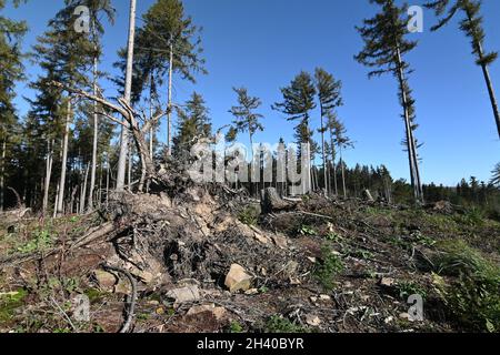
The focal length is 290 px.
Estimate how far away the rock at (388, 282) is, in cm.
468.8
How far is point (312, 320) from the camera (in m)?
3.623
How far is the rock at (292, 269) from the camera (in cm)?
500.4
